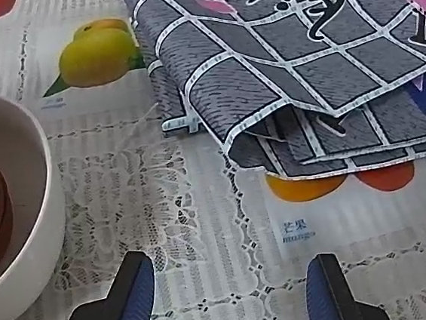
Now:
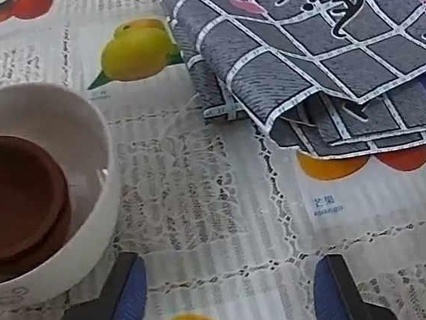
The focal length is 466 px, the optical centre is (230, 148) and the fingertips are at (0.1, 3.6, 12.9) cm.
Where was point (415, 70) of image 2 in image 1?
[399, 78]
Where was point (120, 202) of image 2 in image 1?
[68, 224]
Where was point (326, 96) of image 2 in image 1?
[297, 108]
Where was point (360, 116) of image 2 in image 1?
[337, 130]
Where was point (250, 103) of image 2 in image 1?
[209, 117]
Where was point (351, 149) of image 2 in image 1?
[326, 168]
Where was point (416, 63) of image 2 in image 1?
[401, 70]
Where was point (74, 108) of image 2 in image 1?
[15, 119]
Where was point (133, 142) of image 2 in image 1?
[86, 156]
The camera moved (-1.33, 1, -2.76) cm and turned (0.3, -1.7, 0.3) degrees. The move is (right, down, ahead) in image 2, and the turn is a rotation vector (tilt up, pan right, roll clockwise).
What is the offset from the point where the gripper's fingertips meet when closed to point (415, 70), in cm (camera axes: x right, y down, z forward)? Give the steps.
Match in image 1: (399, 78)
Lens distortion: too large to triangulate
Estimated depth ≈ 26.6 cm
Right of the camera ≈ 11.3 cm
Down from the camera ≈ -4.7 cm
Offset = (right, down, depth) - fingertips = (11.3, -4.7, 26.6) - (0.1, 3.6, 12.9) = (11.2, -8.3, 13.7) cm
Between the fingers? no
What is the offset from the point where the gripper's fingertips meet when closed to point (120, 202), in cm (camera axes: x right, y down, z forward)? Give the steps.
Match in image 1: (68, 224)
Lens distortion: too large to triangulate
Estimated depth ≈ 21.5 cm
Right of the camera ≈ -5.2 cm
Down from the camera ≈ 2.6 cm
Offset = (right, down, depth) - fingertips = (-5.2, 2.6, 21.5) - (0.1, 3.6, 12.9) = (-5.3, -1.0, 8.6) cm
Between the fingers? no
